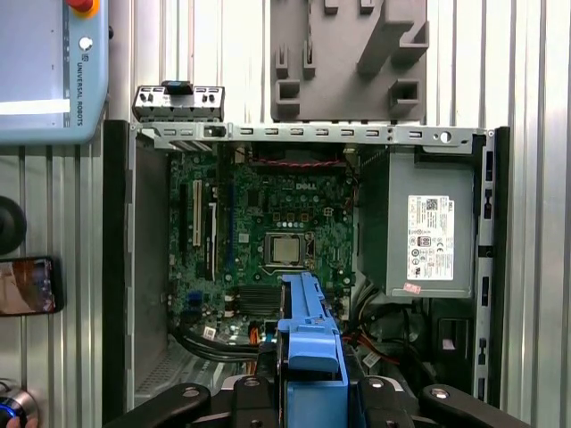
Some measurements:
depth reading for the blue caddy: Not in the image
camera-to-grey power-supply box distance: 32 cm
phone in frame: Yep
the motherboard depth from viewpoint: 46 cm
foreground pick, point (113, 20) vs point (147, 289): Point (147, 289)
